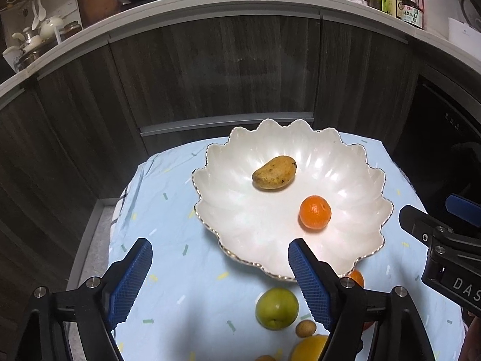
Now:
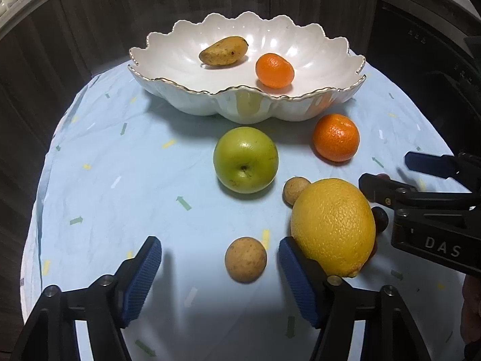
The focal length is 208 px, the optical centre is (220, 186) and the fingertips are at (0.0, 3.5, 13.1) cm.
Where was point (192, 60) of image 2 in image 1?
[246, 176]
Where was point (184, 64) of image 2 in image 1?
[238, 182]
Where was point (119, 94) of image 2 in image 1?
[176, 200]
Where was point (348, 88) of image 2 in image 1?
[372, 253]
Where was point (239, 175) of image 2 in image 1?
[270, 322]
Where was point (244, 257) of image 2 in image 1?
out of view
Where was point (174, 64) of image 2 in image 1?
[229, 182]
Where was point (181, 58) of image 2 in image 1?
[236, 174]
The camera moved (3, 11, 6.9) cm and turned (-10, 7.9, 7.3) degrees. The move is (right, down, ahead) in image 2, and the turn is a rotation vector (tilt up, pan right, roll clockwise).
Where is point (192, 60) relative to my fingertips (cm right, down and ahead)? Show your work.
In image 1: (246, 176)
Lens distortion: too large to triangulate
Depth ≈ 26.9 cm
Right of the camera ≈ -4.1 cm
Down from the camera ≈ -18.9 cm
From the fingertips = (right, down, depth) − fingertips = (-4.1, -18.9, 26.9) − (0.0, 3.5, 13.1) = (-4.1, -22.4, 13.8) cm
Is that point where the fingertips would close? no
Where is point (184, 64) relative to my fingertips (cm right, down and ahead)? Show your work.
In image 1: (238, 182)
Lens distortion: too large to triangulate
Depth ≈ 26.1 cm
Right of the camera ≈ -5.2 cm
Down from the camera ≈ -17.6 cm
From the fingertips = (right, down, depth) − fingertips = (-5.2, -17.6, 26.1) − (0.0, 3.5, 13.1) = (-5.2, -21.1, 13.0) cm
Is that point where the fingertips would close? no
